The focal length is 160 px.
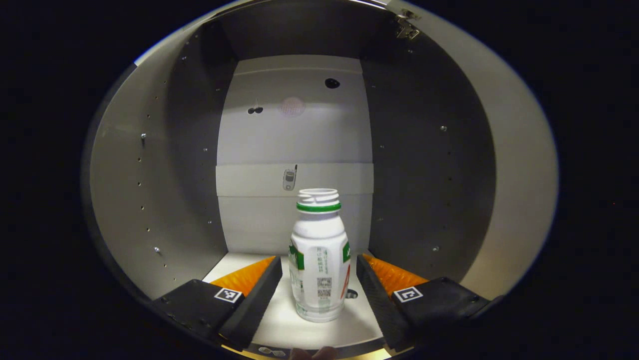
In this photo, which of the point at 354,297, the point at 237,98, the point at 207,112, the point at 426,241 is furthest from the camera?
the point at 237,98

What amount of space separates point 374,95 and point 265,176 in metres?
0.315

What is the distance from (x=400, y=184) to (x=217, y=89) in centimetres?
44.6

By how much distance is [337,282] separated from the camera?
12.5 centimetres

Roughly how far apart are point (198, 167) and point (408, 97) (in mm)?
387

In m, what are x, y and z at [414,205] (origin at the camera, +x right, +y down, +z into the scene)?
(0.137, 0.038, 0.195)

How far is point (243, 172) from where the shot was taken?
320 millimetres

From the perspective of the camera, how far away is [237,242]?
33.4 centimetres

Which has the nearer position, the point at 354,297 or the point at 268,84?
the point at 354,297

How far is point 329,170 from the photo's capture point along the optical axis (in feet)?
1.107

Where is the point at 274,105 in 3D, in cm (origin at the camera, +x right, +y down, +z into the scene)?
(-10.0, -19.8, 31.8)

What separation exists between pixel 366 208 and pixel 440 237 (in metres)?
0.222

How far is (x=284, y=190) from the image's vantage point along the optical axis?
1.091 feet

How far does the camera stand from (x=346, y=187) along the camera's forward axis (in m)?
0.342

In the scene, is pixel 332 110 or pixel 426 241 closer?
pixel 426 241

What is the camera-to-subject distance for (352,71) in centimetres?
32.3

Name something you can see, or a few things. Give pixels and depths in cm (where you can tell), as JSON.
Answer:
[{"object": "flat light back panel", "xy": [294, 135], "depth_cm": 32.9}, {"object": "bottle", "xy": [319, 265], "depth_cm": 12.2}, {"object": "cabinet", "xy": [164, 165]}, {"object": "smooth pale shelf", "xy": [279, 320]}]

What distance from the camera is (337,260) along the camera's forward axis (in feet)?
0.411
